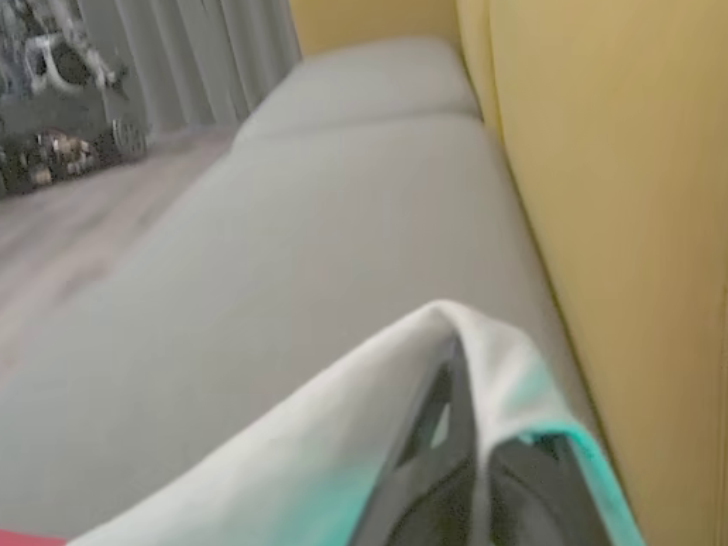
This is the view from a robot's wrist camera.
the spot at x=222, y=54 depth estimate - 3.47 m
the spot at x=102, y=68 depth value - 3.12 m
distant one of the spot at x=250, y=274, the spot at x=304, y=525 - The spot at x=250, y=274
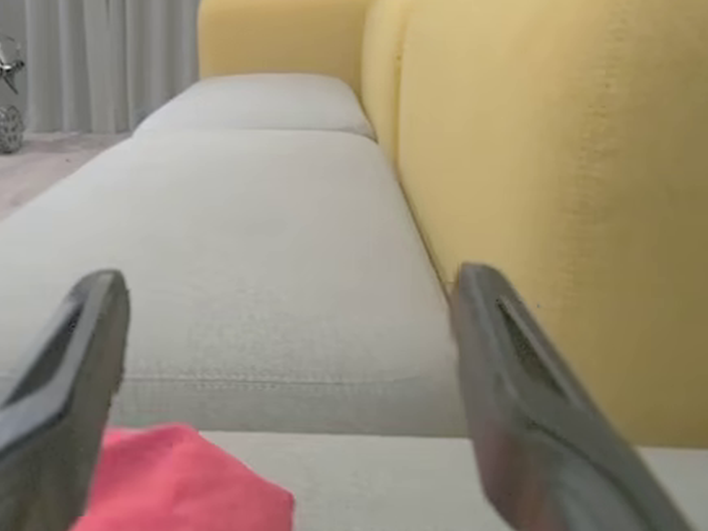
the spot at x=147, y=44 depth estimate - 3.61 m
the spot at x=555, y=83 depth value - 0.56 m
distant one of the spot at x=337, y=315, the spot at x=420, y=145 - The spot at x=420, y=145
